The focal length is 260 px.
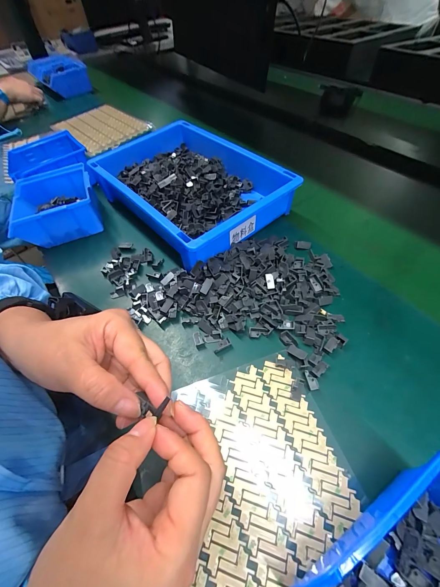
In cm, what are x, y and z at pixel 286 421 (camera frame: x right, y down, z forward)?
(6.6, 12.8, 26.3)

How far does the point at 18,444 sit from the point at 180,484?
0.141 m

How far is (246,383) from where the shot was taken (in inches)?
11.34

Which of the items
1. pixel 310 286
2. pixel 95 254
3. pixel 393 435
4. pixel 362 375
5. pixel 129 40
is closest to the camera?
pixel 393 435

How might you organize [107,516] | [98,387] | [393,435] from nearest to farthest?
[107,516] → [98,387] → [393,435]

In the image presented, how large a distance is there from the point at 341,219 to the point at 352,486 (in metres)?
0.364

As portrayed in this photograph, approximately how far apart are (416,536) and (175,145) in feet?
2.014

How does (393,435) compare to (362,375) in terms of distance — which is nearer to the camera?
(393,435)

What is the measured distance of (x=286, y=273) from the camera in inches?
13.79

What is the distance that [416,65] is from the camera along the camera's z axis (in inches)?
25.46

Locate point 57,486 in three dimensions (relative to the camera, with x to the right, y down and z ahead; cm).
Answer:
(-12.6, 14.9, 20.4)

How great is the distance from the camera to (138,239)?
428mm

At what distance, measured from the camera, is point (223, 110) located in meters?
0.753

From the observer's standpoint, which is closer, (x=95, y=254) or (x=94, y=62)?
(x=95, y=254)

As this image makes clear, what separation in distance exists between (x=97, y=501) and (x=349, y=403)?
23.6cm

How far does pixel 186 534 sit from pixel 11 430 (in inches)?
6.23

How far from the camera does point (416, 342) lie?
0.985ft

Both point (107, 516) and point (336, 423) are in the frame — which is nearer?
point (107, 516)

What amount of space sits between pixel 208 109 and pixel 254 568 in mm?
962

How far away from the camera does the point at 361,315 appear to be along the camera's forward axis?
12.81 inches

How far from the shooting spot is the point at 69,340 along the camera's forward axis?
0.575 feet

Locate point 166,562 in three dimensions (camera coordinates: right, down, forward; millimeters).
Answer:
(-24, 121, 119)

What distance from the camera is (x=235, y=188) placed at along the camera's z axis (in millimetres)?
458
